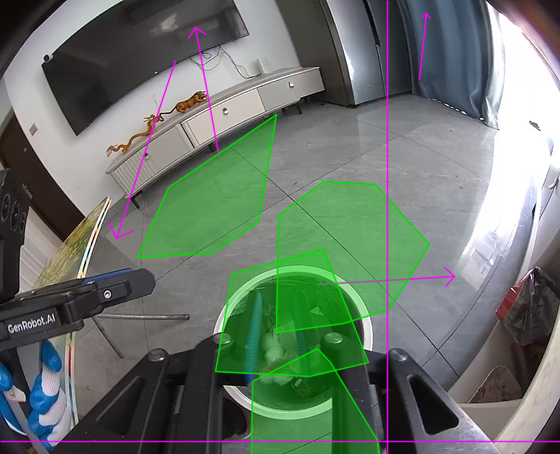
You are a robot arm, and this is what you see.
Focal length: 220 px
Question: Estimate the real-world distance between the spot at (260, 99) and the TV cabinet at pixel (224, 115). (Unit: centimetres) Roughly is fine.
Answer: about 30 centimeters

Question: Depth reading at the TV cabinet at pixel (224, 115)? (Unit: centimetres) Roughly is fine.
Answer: about 131 centimeters

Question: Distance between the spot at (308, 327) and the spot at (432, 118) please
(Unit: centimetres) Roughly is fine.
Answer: about 175 centimeters

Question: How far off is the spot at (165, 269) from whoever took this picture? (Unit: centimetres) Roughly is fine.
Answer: about 87 centimeters

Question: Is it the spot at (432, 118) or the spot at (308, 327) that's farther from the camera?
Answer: the spot at (432, 118)

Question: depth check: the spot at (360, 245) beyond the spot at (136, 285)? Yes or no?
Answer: yes

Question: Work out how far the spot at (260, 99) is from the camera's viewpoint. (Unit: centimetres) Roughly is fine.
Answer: about 133 centimeters

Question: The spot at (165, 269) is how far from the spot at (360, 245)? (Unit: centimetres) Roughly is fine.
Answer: about 80 centimeters

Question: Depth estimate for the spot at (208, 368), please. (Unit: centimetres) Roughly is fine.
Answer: about 6 centimeters

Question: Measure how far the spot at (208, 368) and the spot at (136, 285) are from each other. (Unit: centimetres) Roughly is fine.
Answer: about 9 centimeters

